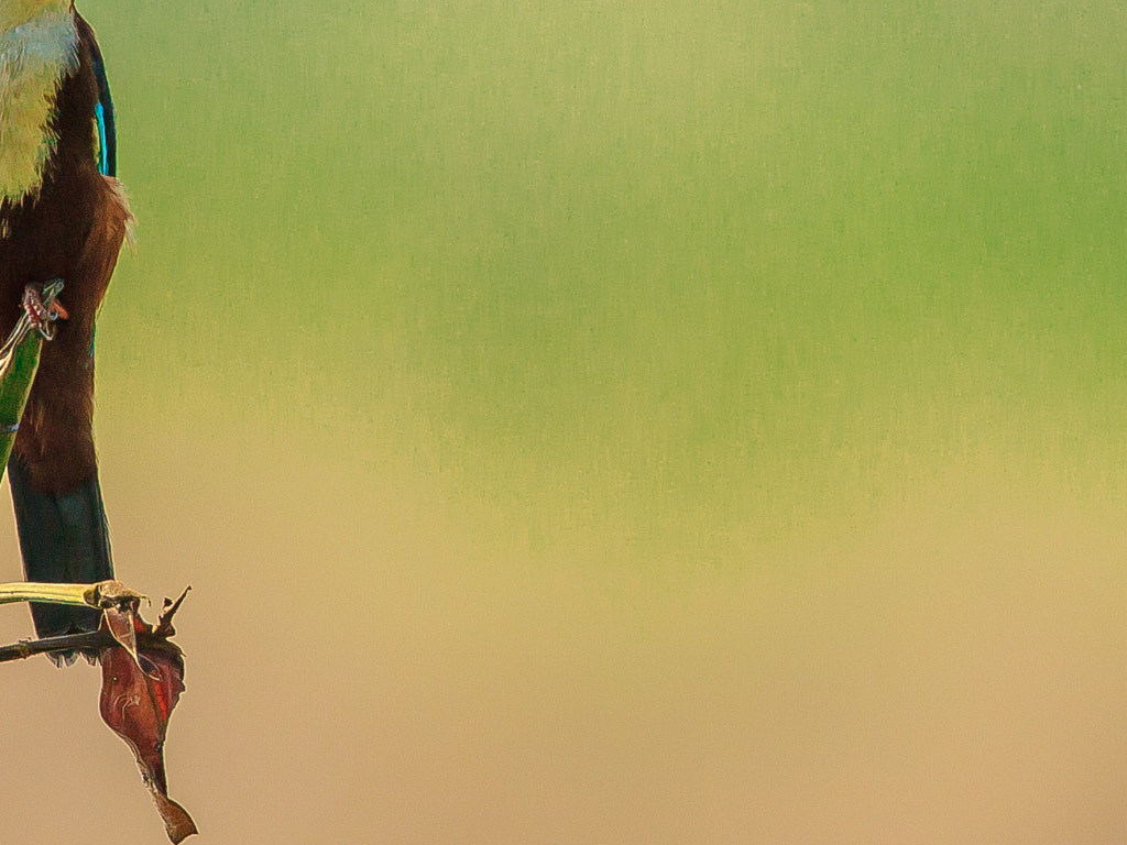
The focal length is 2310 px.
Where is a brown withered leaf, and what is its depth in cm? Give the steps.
Position in the image: (145, 702)
Edge pixels: (130, 605), (173, 844)
Apparent size = √((173 - 130)² + (844 - 605)²) = 243 px
Actual size ≈ 6.4 cm
Distance from the camera = focal length · actual size / apparent size = 2310 · 6.4 / 243 = 60.8 cm
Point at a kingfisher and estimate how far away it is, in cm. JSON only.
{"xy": [26, 169], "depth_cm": 75.9}
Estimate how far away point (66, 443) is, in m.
0.756
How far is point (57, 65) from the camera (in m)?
0.762
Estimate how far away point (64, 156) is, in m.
0.765
